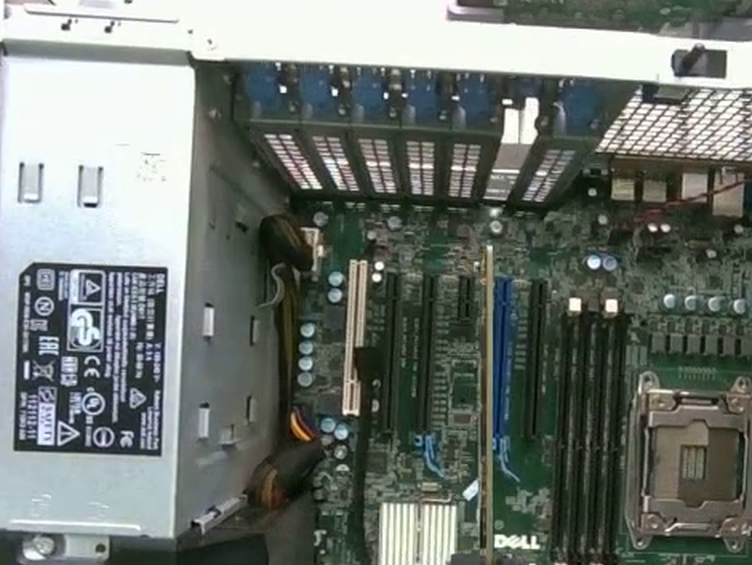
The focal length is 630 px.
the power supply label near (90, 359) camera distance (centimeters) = 21.2
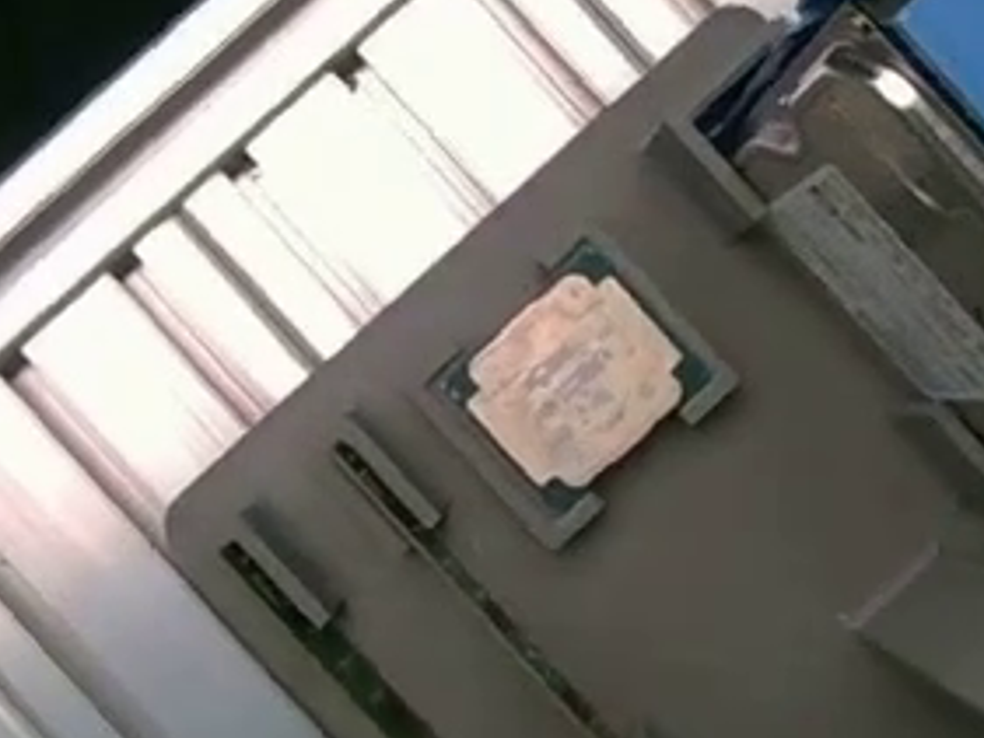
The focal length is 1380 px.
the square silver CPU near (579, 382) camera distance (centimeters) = 34.5
